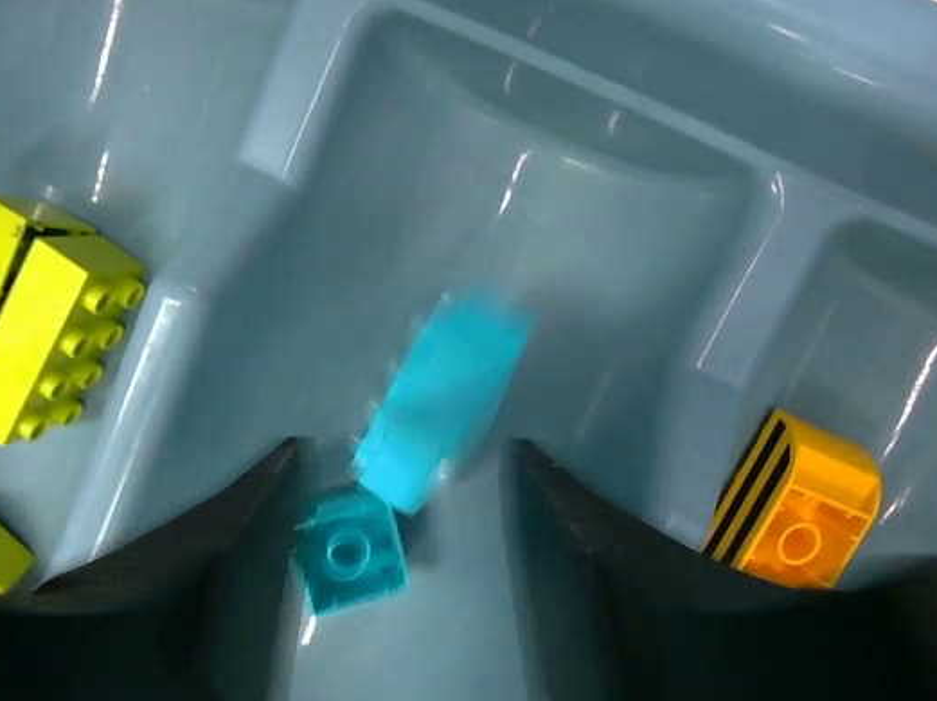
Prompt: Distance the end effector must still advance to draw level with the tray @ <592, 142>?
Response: 3.5 inches ahead.

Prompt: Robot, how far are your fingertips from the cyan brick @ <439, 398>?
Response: I'd put it at 1.6 inches.

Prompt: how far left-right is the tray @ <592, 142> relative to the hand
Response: Estimate: 2.0 inches right.

